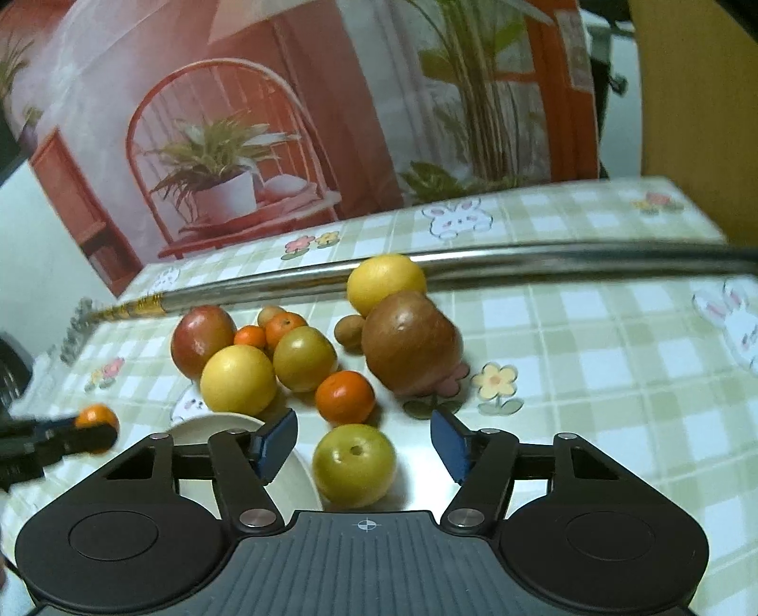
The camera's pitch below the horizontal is 39°.
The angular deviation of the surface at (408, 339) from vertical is 52°.
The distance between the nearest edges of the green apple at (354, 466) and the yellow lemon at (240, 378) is 3.0 inches.
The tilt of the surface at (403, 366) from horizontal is 65°.
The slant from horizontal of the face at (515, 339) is 0°.
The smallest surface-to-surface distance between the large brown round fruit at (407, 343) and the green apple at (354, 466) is 1.3 inches.
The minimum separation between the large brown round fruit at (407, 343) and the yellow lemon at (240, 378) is 2.8 inches.
